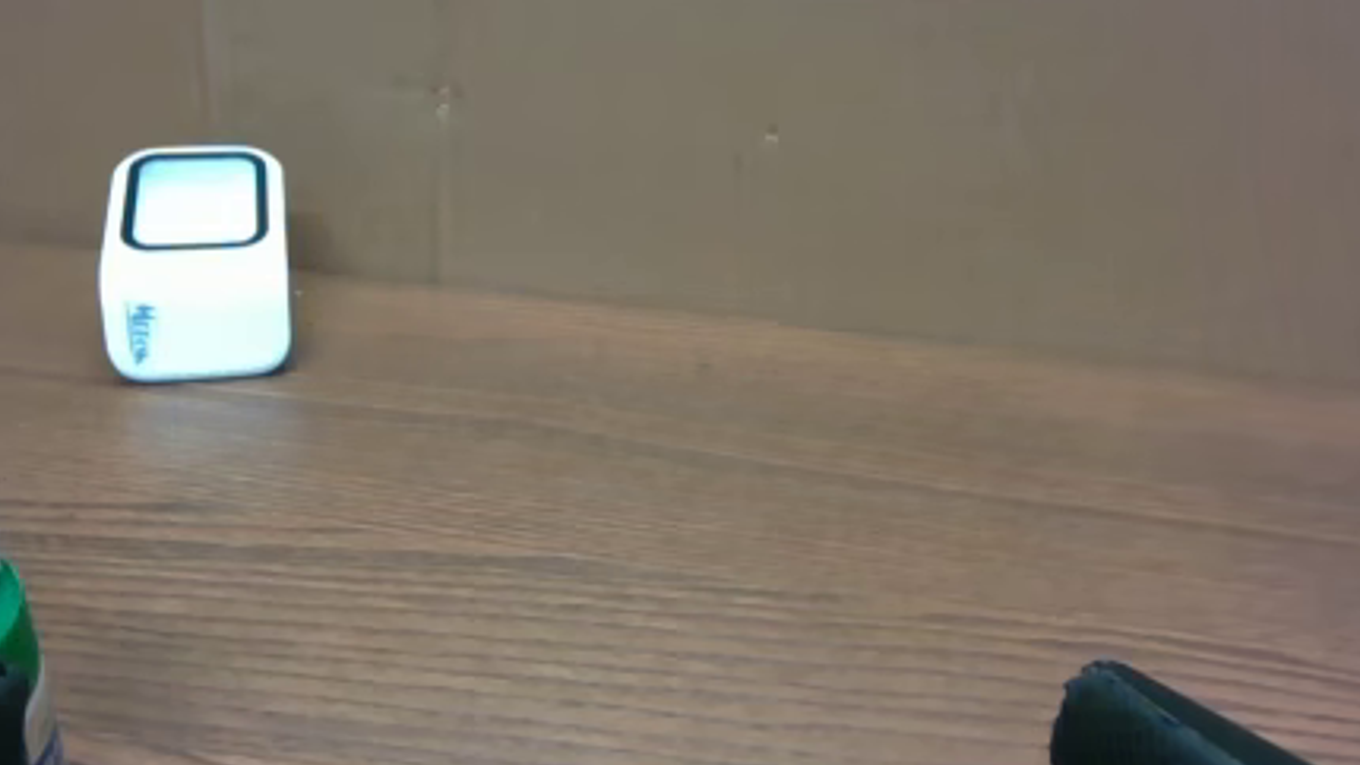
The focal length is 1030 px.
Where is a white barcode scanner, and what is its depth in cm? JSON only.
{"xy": [191, 260], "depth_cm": 50.8}
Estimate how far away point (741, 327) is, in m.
0.615
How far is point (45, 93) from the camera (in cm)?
64.8
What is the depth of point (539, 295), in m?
0.645
